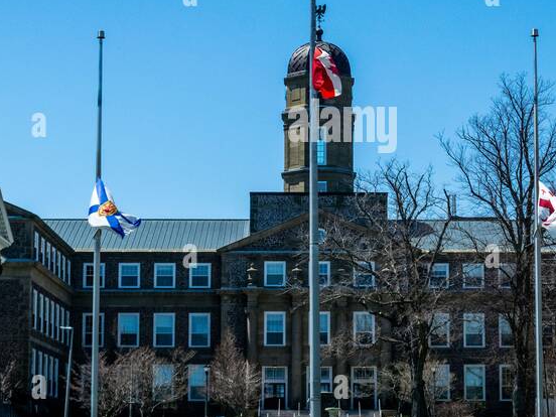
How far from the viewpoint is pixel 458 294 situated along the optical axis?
6726 centimetres

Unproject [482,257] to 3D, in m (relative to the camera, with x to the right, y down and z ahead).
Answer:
(8.22, 1.96, 59.73)

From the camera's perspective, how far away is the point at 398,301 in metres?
59.4

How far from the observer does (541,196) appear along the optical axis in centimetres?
3623

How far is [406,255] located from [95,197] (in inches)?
995

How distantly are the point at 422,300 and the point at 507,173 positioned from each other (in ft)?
20.2

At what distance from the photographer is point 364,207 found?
6442 cm

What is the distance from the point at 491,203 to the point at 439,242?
2.73m

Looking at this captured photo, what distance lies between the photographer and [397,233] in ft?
208

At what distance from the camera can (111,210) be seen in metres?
36.5

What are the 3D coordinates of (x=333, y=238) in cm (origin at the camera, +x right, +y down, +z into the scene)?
(268, 142, 7163)

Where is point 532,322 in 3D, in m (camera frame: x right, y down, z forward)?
(10.18, 4.58, 59.58)

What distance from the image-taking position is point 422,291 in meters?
59.2

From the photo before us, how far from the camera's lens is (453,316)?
62.3m

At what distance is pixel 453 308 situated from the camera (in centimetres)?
6289

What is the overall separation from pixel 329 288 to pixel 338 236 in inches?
278
